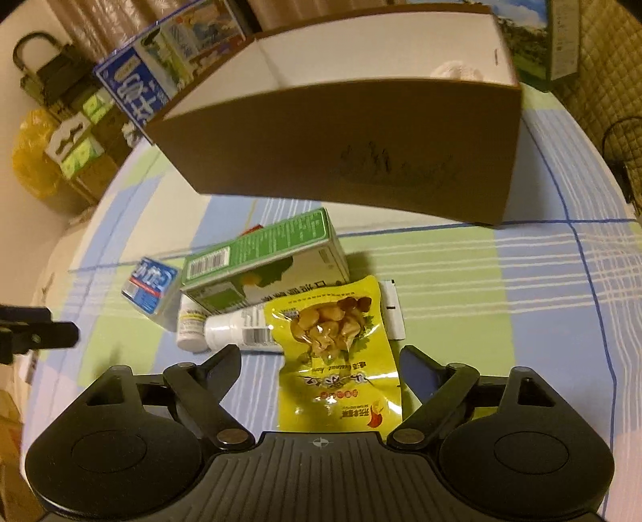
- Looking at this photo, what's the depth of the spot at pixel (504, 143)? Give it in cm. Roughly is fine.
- 14 cm.
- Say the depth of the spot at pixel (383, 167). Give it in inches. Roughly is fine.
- 8 in.
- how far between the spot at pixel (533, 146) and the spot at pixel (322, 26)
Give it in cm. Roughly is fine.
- 30 cm.
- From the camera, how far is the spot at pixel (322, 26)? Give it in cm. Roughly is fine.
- 30 cm.
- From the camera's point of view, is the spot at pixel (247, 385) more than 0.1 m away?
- Yes.
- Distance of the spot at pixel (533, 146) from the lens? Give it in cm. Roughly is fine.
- 22 cm.
